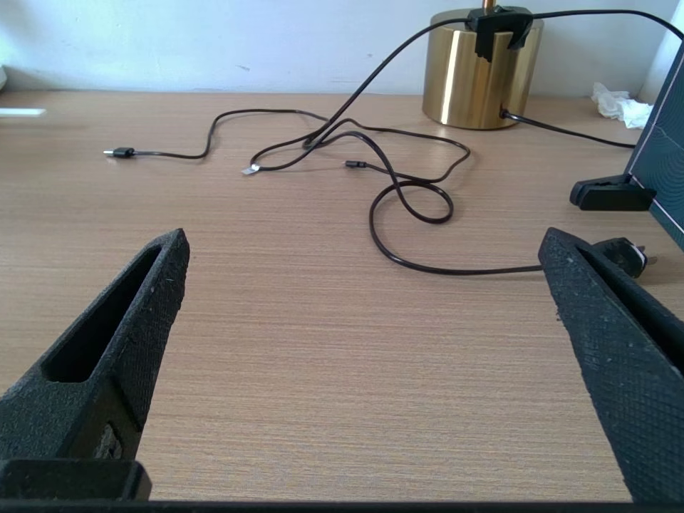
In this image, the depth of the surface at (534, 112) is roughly 56 cm.
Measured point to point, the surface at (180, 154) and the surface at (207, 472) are 33 cm apart.
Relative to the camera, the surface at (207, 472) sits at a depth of 22 cm.
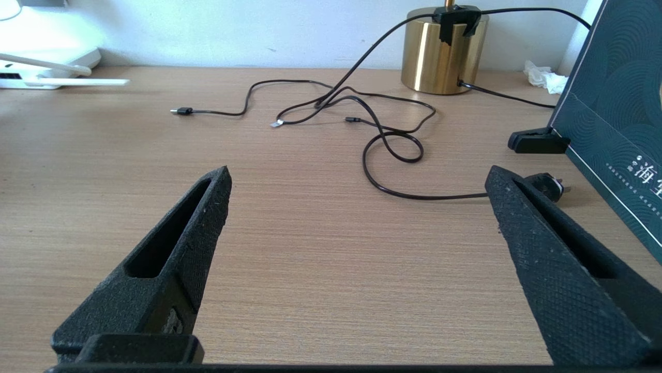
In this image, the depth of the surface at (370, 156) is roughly 39 cm.
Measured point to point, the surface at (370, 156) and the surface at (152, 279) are 33 cm apart.
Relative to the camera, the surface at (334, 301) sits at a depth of 25 cm.
